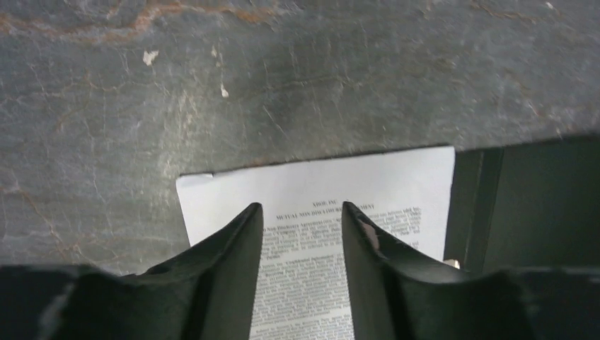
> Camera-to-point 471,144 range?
around 24.1 centimeters
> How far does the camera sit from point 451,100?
around 22.6 centimeters
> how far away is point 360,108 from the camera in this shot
around 21.7 centimeters
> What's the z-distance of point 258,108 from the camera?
around 20.7 centimeters
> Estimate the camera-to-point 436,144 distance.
around 23.7 centimeters
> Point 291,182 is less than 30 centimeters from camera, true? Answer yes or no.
yes
